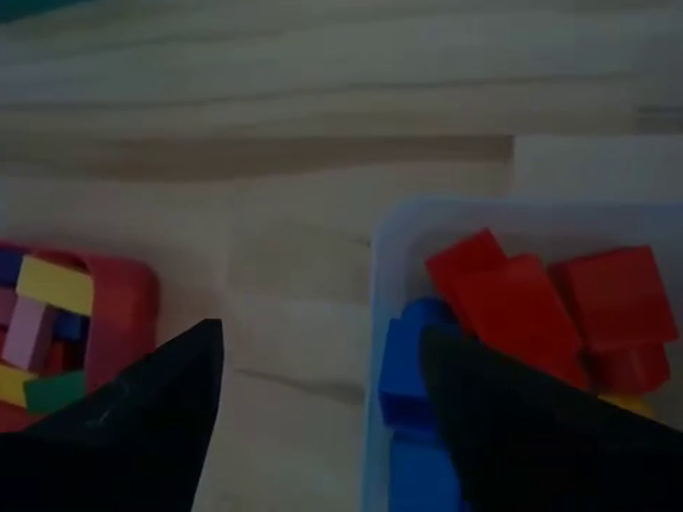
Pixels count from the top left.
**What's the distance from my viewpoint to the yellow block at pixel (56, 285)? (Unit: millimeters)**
273 millimeters

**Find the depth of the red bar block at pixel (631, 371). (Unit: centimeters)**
18 centimeters

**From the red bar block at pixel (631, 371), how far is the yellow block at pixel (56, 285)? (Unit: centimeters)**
29 centimeters

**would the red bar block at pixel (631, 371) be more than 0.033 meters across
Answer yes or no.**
no

